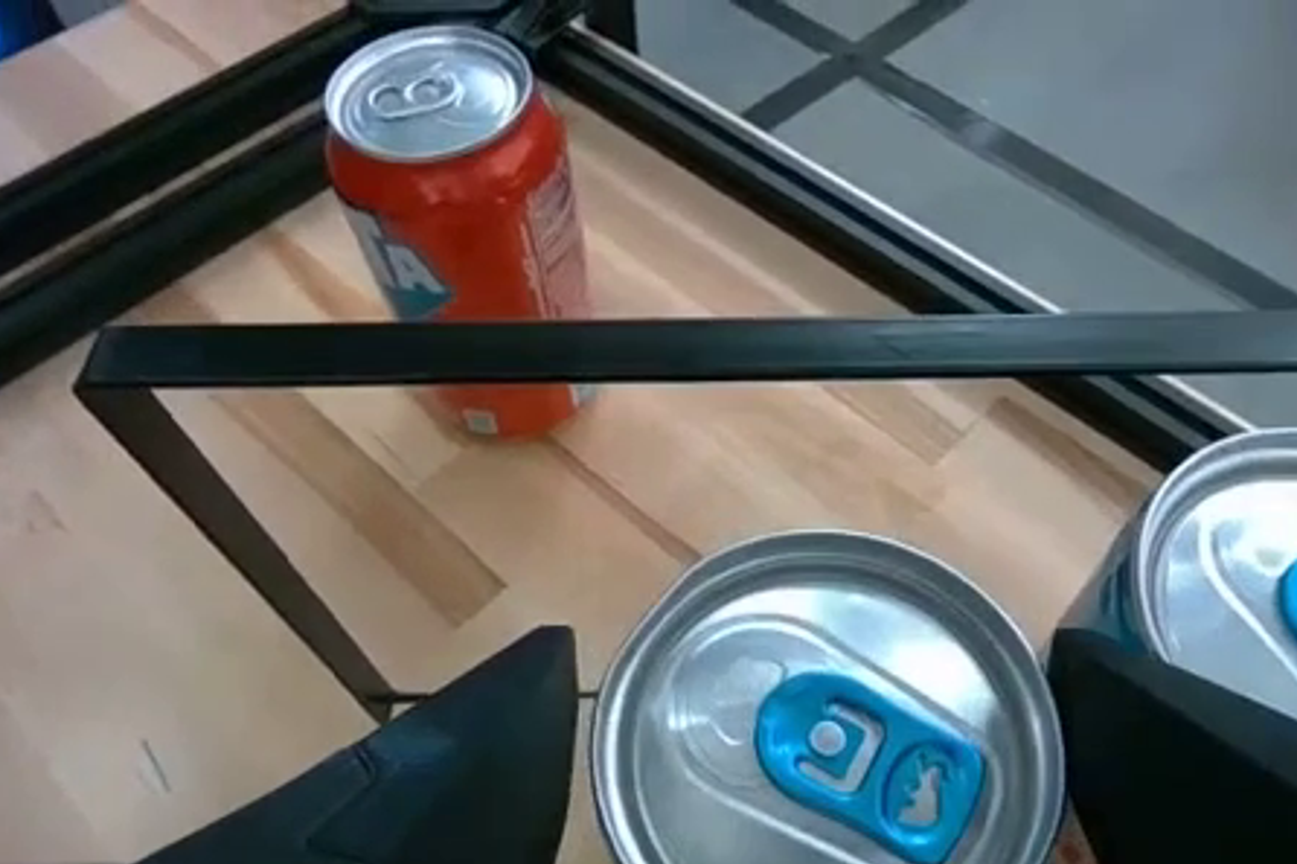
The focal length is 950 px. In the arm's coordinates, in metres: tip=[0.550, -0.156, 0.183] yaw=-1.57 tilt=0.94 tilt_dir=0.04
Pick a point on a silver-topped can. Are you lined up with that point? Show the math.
Silver-topped can: pixel (824, 763)
Where the gripper would land if lowered straight down: (839, 679)
Error right in the image ≈ -0.002 m
Error up in the image ≈ -0.012 m
Image right, in the arm's axes = (cos(yaw), sin(yaw)) = (cos(-1.57), sin(-1.57)) = (0.001, -1.000)
Image up, in the arm's axes = (-sin(yaw), cos(yaw)) = (1.000, 0.001)
Move = error right * image right + error up * image up = -0.002 * (0.001, -1.000) + (-0.012) * (1.000, 0.001) = (-0.012, 0.002) m
New position = tip + move = (0.550, -0.156) + (-0.012, 0.002) = (0.538, -0.154) m
Length of the move = sqrt((-0.012)^2 + 0.002^2) = 0.012 m
Lined up (within 0.02 m)? 0.012 < 0.02, so yes
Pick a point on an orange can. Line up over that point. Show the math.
Orange can: pixel (466, 237)
Where the gripper would land if lowered straight down: (839, 679)
Error right in the image ≈ -0.091 m
Error up in the image ≈ 0.160 m
Image right, in the arm's axes = (cos(yaw), sin(yaw)) = (cos(-1.57), sin(-1.57)) = (0.001, -1.000)
Image up, in the arm's axes = (-sin(yaw), cos(yaw)) = (1.000, 0.001)
Move = error right * image right + error up * image up = -0.091 * (0.001, -1.000) + 0.160 * (1.000, 0.001) = (0.160, 0.091) m
New position = tip + move = (0.550, -0.156) + (0.160, 0.091) = (0.710, -0.065) m
Length of the move = sqrt(0.160^2 + 0.091^2) = 0.184 m
Already lined up (within 0.02 m)? 0.184 >= 0.02, so no
